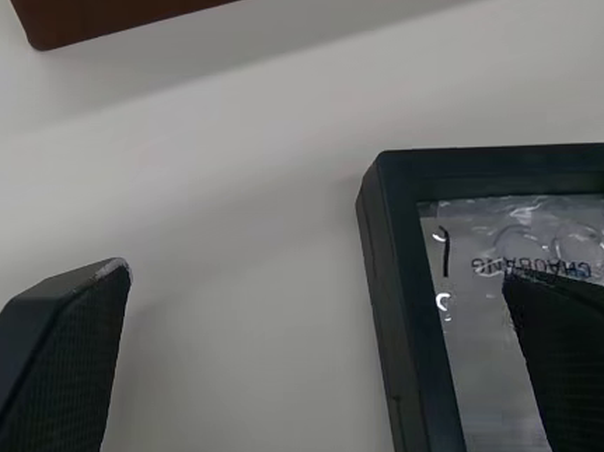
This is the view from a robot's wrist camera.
Camera distance of the display case seen at (488,385)? Use cm.
10.5cm.
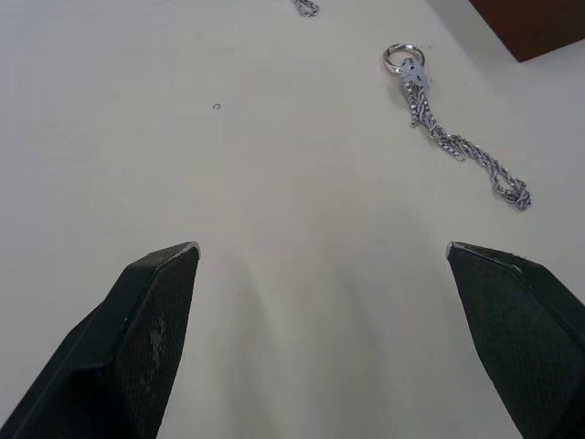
Camera distance of the point at (537,41)? Use cm.
16.7cm.
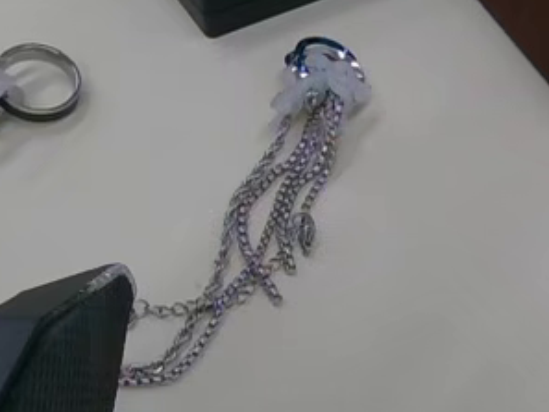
Camera distance of the point at (54,320)? Use cm.
7.8cm.
